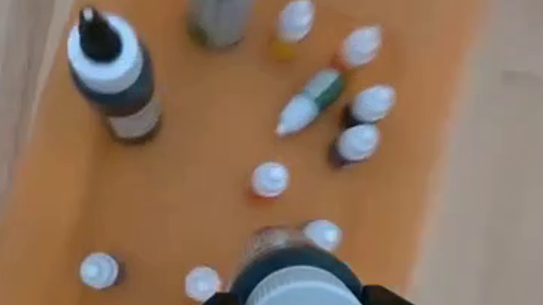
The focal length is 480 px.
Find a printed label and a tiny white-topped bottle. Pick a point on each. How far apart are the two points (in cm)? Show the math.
Printed label: pixel (130, 127), depth ≈ 23.4 cm
Tiny white-topped bottle: pixel (100, 269), depth ≈ 22.6 cm
Offset across the image ≈ 6.9 cm
Depth offset = 23.4 - 22.6 = 0.8 cm
Straight-line distance = √(offset across the image² + depth offset²) = √(6.9² + 0.8²) = 6.9 cm
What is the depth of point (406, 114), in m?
0.297
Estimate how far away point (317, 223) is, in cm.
24.7
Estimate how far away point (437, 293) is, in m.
0.290
